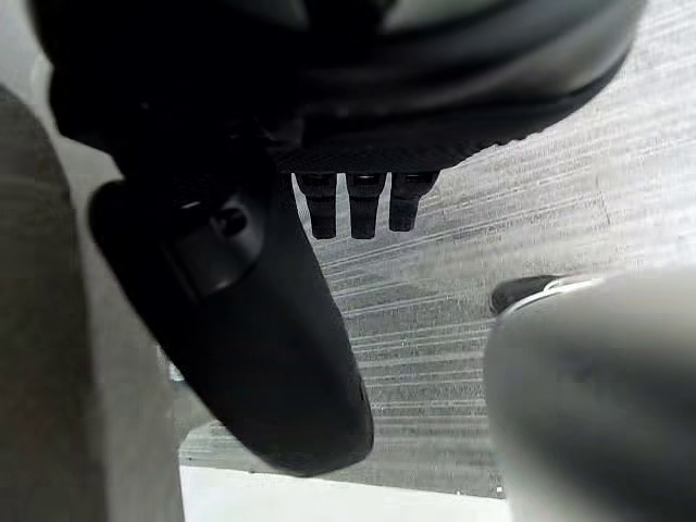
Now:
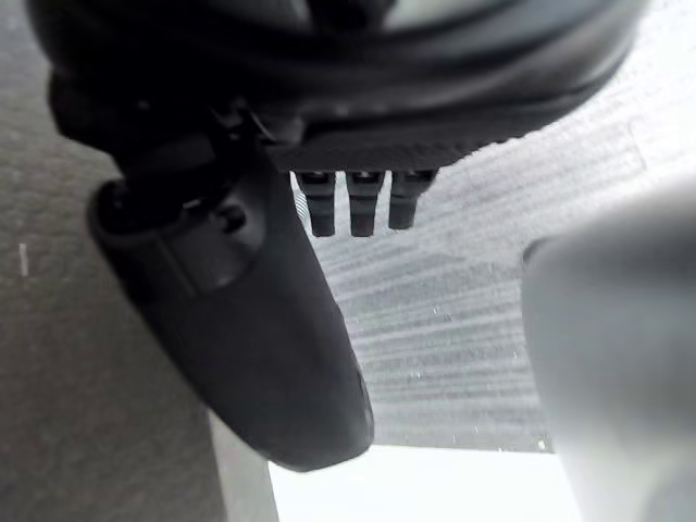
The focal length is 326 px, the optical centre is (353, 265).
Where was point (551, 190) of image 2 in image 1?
[521, 235]
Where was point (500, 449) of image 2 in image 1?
[459, 491]
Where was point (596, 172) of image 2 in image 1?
[564, 221]
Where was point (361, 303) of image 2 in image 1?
hidden
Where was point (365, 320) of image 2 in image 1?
hidden
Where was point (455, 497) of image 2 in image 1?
out of view
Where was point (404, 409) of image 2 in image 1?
hidden
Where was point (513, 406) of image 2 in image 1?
[474, 446]
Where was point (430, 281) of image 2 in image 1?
[399, 313]
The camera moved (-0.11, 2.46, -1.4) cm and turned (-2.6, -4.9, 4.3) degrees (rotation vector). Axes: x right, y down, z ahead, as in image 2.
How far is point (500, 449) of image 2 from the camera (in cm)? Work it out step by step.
Same point in image 1: (459, 491)
Lens distortion: small
With the camera's turn undone = (459, 491) rotated by (2.6, 4.9, -4.3) degrees = (504, 467)
Disparity in y = 467 − 449 = 18 px
Pixels from centre = 467 − 265 = 202 px
Depth = (focal length × move down − pixels from centre × move ahead) ÷ disparity = (326 × 2.46 − 202 × (-1.4)) ÷ 18 = (801.96 − (-282.8)) ÷ 18 = 1084.76 ÷ 18 = 60.3 cm
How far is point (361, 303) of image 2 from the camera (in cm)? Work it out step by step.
Same point in image 1: hidden, so can't triangulate
Depth by eye ≈ 74.9 cm
